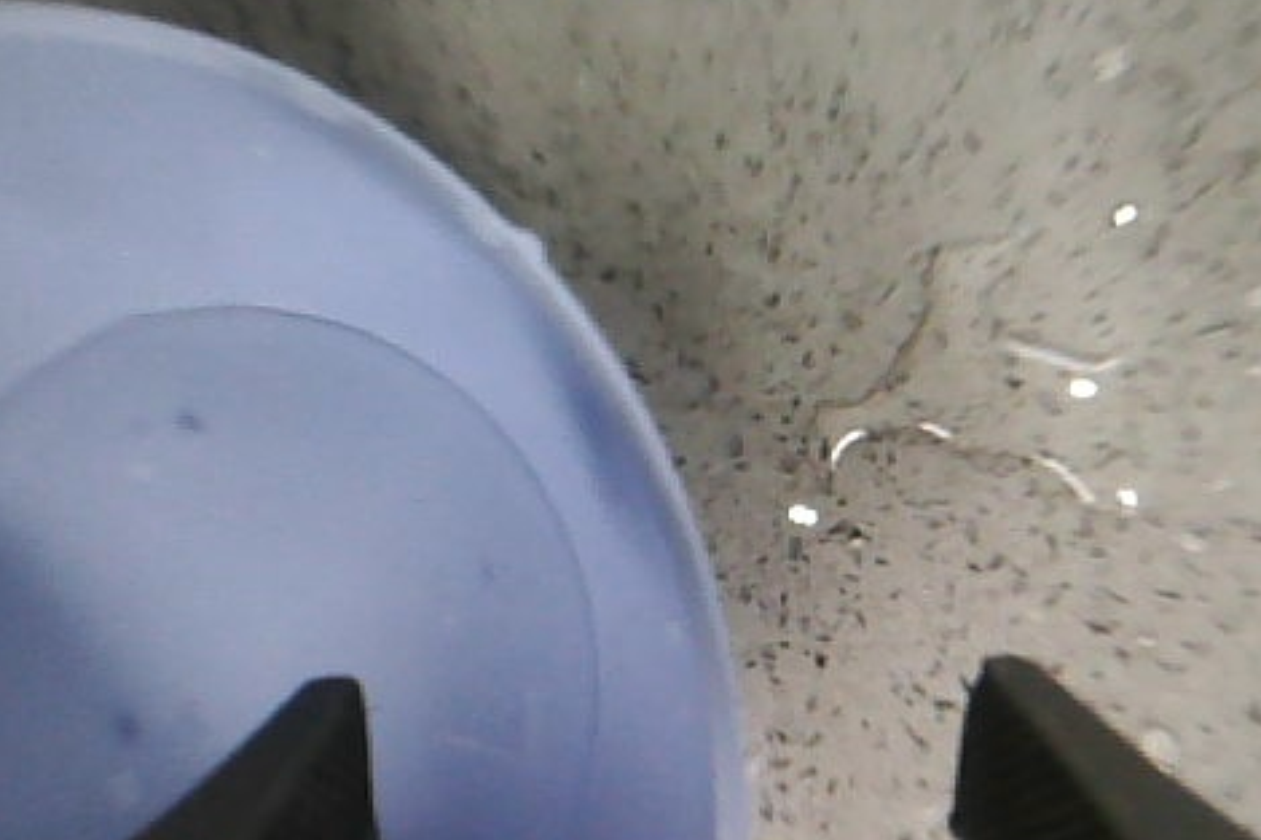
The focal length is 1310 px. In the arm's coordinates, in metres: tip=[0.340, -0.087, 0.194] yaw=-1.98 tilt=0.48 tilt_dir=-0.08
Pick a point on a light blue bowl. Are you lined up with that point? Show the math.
Light blue bowl: pixel (202, 409)
Going straight down, the gripper lands at: (685, 761)
Gap right in the picture: about -0.080 m
Gap up in the picture: about 0.041 m
Picture right, in the arm's axes = (cos(yaw), sin(yaw)) = (cos(-1.98), sin(-1.98)) = (-0.398, -0.917)
Picture up, in the arm's axes = (-sin(yaw), cos(yaw)) = (0.917, -0.398)
Move = gap right * picture right + gap up * picture up = -0.080 * (-0.398, -0.917) + 0.041 * (0.917, -0.398) = (0.069, 0.057) m
Target = tip + move = (0.340, -0.087) + (0.069, 0.057) = (0.409, -0.030) m
Length of the move = sqrt(0.069^2 + 0.057^2) = 0.089 m
Lined up (within 0.02 m)? 0.089 >= 0.02, so no
